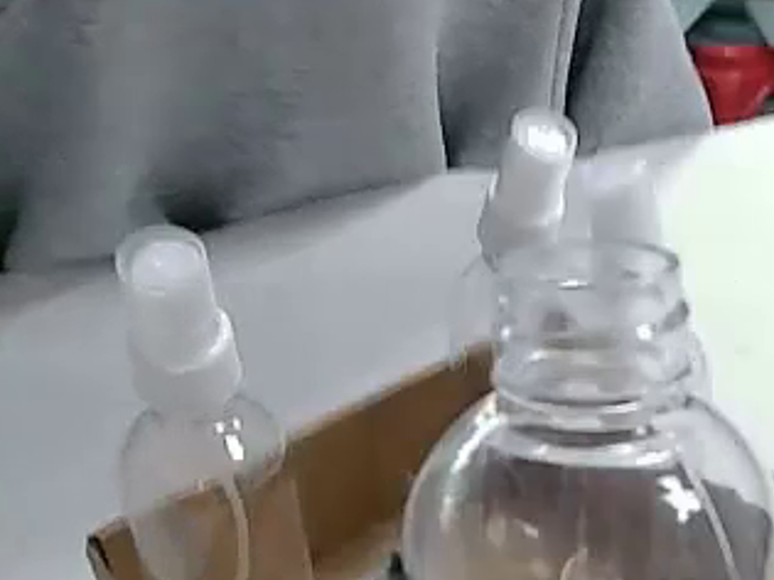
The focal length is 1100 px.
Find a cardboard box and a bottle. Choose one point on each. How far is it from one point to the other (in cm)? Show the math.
Cardboard box: pixel (345, 482), depth ≈ 34.4 cm
Bottle: pixel (202, 458), depth ≈ 25.8 cm
Gap in the image plane ≈ 2.3 cm
Depth gap = 34.4 - 25.8 = 8.6 cm
Distance = sqrt(gap in the image plane^2 + depth gap^2) = sqrt(2.3^2 + 8.6^2) = 8.9 cm
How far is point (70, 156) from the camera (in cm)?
41.2
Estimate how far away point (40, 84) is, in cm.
37.1
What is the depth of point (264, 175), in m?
0.483
